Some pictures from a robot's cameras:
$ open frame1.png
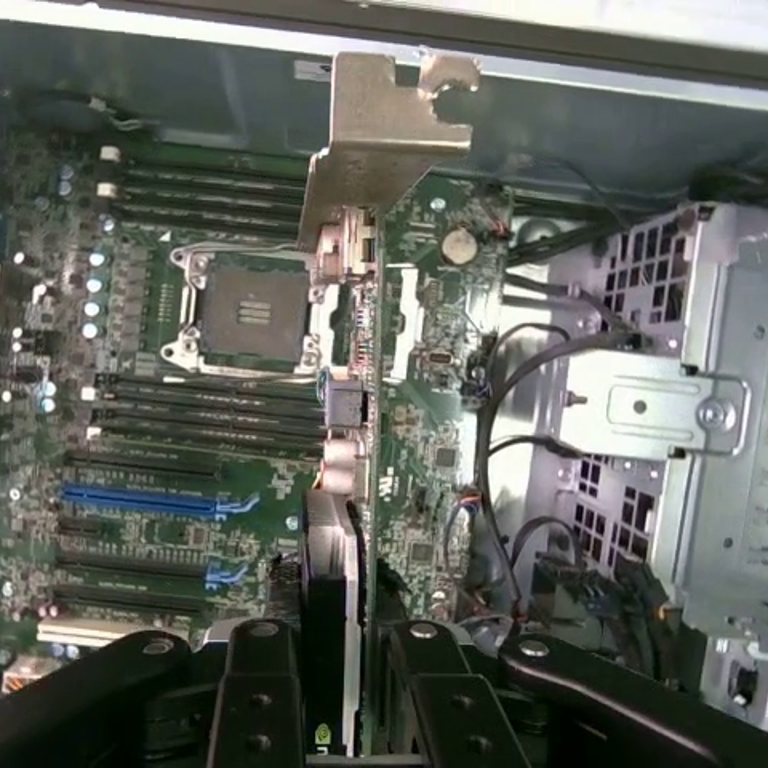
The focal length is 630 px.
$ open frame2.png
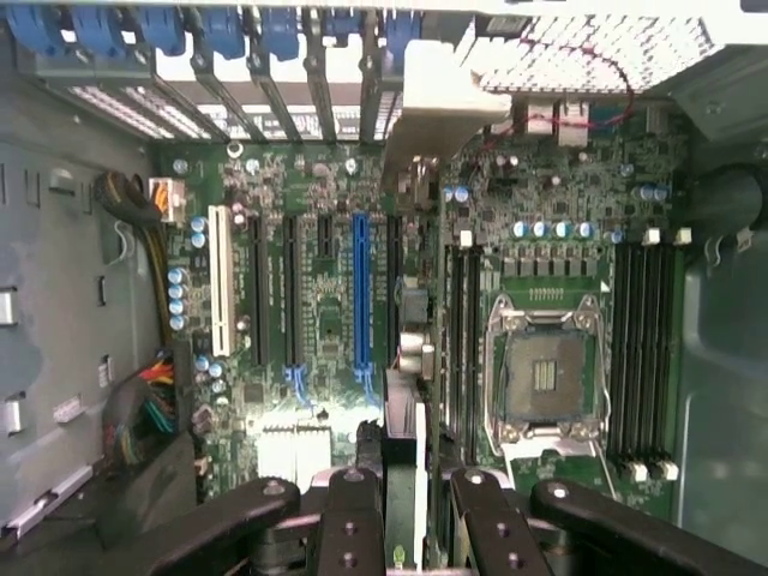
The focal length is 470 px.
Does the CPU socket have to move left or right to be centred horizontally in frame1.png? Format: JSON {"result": "right"}
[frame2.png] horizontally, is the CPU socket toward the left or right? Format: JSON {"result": "right"}
